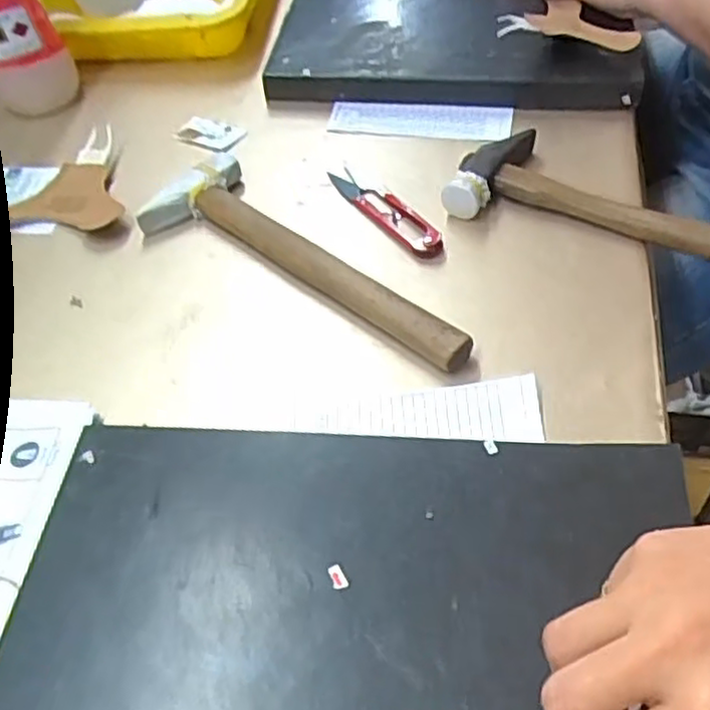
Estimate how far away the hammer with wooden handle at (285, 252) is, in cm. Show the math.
Opposite edges: (153, 197), (473, 343)
True size: about 22.3 cm
Size in pixels = sqrt((473 - 153)^2 + (343 - 197)^2) = 352 px
Focal length: about 720 px
Depth = focal length * true size / size in pixels = 720 * 22.3 / 352 = 45.6 cm
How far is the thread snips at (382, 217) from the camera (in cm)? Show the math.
Opposite edges: (328, 172), (437, 256)
True size: about 9.6 cm
Size in pixels = sqrt((437 - 328)^2 + (256 - 172)^2) = 138 px
Depth = focal length * true size / size in pixels = 720 * 9.6 / 138 = 50.1 cm
